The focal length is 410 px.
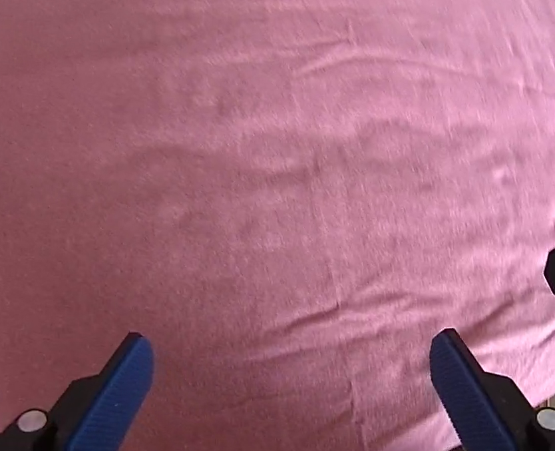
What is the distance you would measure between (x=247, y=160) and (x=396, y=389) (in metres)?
0.23

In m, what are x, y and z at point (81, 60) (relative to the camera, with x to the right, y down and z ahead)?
(-0.183, -0.153, 0.329)

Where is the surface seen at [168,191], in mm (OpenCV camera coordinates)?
(-87, -27, 319)

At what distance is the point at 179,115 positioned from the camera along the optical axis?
33.7cm

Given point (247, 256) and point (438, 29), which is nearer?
point (247, 256)

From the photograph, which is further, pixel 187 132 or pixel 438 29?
pixel 438 29

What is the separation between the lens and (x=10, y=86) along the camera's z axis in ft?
1.01

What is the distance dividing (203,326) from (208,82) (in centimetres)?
20.9

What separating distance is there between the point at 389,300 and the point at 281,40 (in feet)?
0.87

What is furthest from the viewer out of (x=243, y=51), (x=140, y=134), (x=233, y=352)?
(x=243, y=51)

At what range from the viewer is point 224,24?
14.53 inches

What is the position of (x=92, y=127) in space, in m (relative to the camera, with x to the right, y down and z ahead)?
(-0.158, -0.083, 0.318)

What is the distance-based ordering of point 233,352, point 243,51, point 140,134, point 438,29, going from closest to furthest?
point 233,352, point 140,134, point 243,51, point 438,29

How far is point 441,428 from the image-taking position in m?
0.30

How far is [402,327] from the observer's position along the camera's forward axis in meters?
0.33

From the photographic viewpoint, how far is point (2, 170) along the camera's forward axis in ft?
0.95

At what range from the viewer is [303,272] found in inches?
12.72

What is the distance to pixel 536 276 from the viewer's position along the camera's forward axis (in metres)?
0.38

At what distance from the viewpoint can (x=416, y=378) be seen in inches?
12.27

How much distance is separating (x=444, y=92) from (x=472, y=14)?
0.18m

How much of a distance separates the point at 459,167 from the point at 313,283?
201 millimetres

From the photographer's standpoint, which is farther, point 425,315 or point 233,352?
point 425,315

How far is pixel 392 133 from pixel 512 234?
0.17 meters
